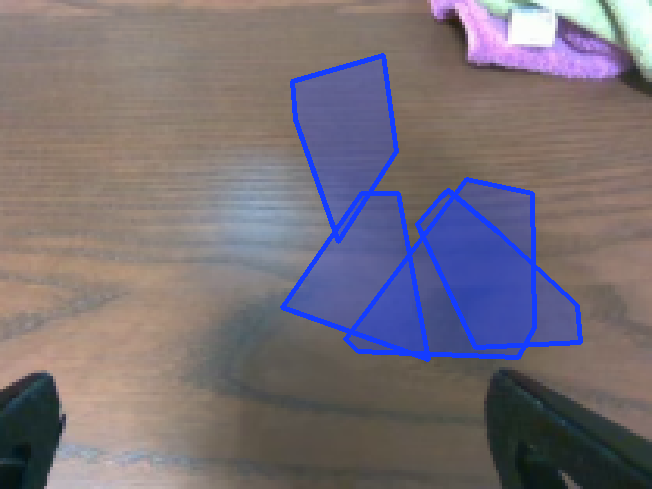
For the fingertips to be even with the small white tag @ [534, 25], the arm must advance seven inches.
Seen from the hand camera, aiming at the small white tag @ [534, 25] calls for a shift up.
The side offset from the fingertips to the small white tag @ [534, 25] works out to five inches to the right.
